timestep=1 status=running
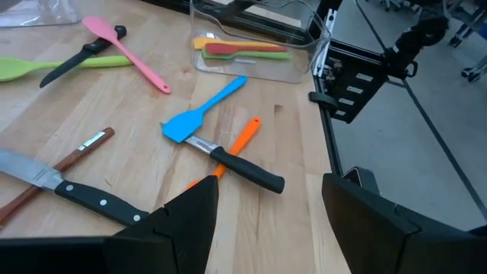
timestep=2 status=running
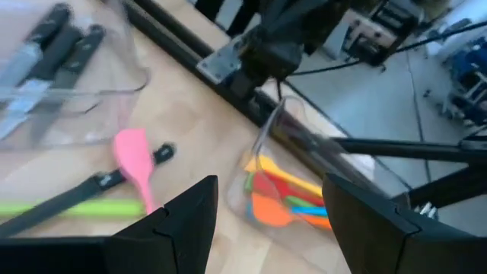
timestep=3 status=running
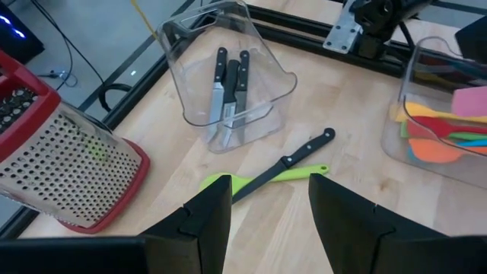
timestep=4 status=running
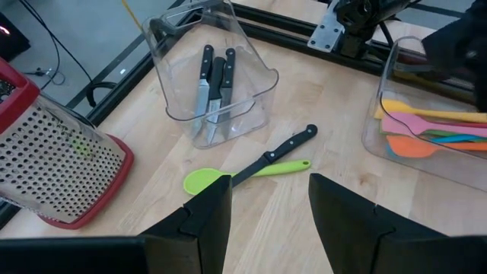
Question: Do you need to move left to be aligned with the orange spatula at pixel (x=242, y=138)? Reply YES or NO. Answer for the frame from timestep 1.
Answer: YES

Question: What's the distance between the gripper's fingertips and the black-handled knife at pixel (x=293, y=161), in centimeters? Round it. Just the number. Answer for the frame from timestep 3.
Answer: 28

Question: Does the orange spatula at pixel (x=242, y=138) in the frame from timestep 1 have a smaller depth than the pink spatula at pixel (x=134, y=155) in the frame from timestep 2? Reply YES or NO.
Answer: NO

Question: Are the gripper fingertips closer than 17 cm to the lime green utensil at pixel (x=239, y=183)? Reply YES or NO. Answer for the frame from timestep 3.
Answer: NO

